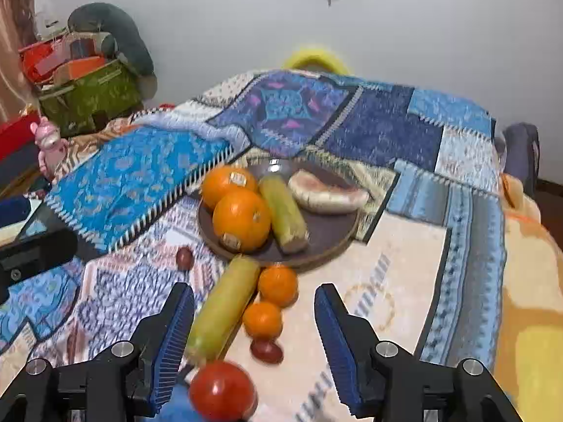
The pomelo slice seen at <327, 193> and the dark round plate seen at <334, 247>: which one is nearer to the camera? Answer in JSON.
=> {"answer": "dark round plate"}
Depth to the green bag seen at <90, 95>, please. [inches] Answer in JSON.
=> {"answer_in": 49}
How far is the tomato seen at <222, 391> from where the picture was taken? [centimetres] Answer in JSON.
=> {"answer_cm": 18}
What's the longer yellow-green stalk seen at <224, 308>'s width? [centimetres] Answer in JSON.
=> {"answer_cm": 4}
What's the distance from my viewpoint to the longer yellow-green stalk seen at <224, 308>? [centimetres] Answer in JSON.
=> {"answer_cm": 25}
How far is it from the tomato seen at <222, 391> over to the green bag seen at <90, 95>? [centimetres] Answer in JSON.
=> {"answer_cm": 151}
